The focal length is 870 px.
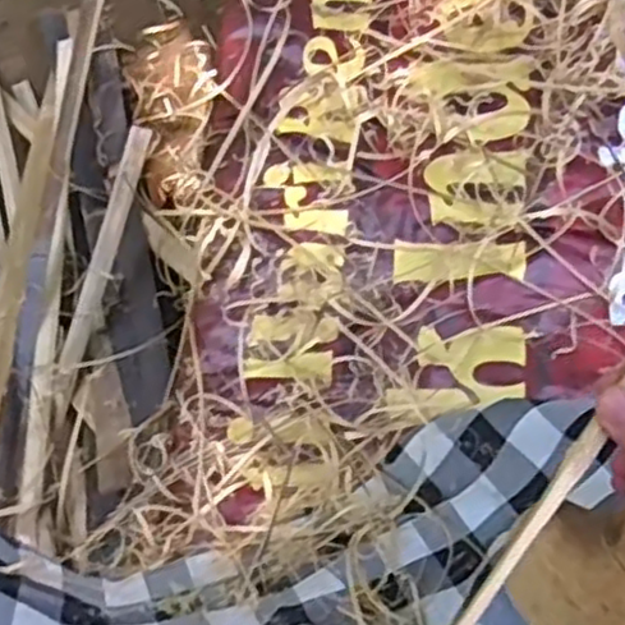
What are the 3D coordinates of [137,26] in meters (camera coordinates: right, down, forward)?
(-0.264, -0.432, 1.305)

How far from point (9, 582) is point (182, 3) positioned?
3.351 ft

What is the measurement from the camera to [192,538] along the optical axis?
1.993 ft

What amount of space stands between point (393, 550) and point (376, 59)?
42.2cm

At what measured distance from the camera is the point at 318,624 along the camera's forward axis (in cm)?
51.8

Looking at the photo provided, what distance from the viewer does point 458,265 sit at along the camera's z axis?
2.195 feet

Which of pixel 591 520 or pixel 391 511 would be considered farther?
pixel 391 511

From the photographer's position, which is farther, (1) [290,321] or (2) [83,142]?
(2) [83,142]

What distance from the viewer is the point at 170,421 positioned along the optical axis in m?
0.672

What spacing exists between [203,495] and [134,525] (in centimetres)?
5.4

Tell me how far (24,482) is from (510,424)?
1.740 ft

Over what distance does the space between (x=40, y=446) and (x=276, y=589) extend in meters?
0.425

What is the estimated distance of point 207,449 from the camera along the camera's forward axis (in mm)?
620

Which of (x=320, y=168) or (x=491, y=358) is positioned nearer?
(x=491, y=358)

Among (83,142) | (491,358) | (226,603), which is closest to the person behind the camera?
(226,603)

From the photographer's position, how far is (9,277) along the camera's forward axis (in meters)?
1.010

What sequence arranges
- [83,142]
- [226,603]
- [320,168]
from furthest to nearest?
[83,142] > [320,168] > [226,603]

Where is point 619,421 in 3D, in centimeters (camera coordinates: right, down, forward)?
(10.8, 3.8, 31.0)

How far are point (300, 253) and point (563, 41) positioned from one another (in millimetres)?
285

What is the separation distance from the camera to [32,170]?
112.7 centimetres

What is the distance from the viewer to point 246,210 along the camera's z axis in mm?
718

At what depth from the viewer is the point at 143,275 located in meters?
0.974

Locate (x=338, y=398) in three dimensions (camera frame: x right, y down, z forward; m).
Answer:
(0.019, 0.064, 0.656)
